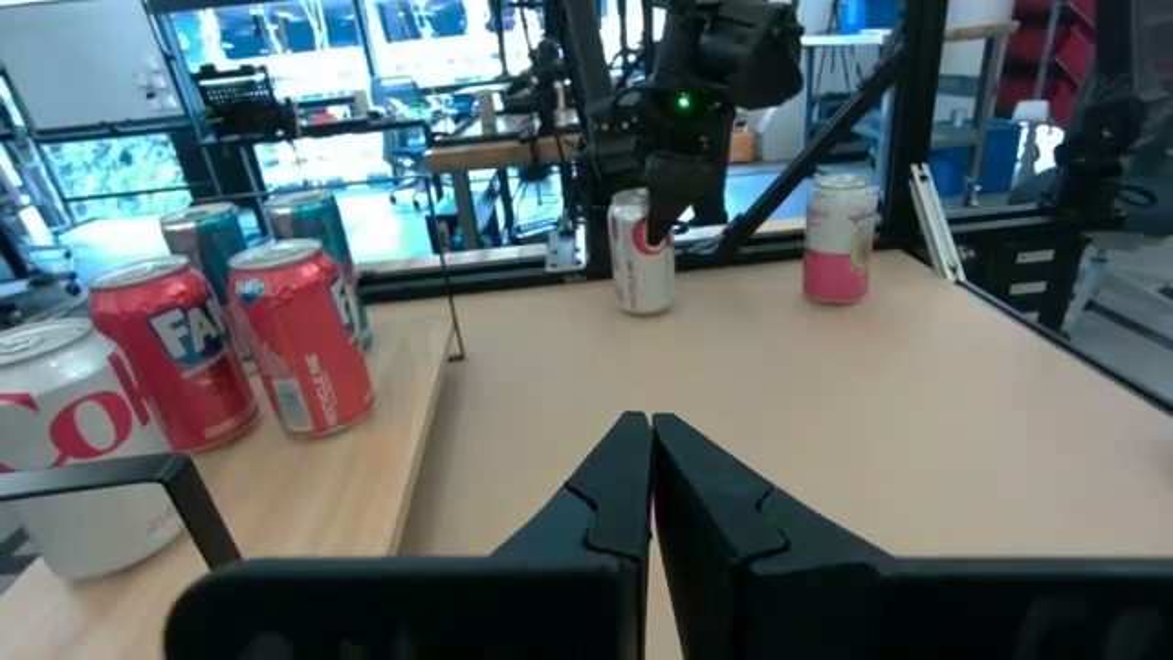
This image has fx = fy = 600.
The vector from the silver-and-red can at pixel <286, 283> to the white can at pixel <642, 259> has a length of 34.9 cm.
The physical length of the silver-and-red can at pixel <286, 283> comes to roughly 12.4 cm.
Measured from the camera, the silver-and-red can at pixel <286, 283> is 34.6 cm away.
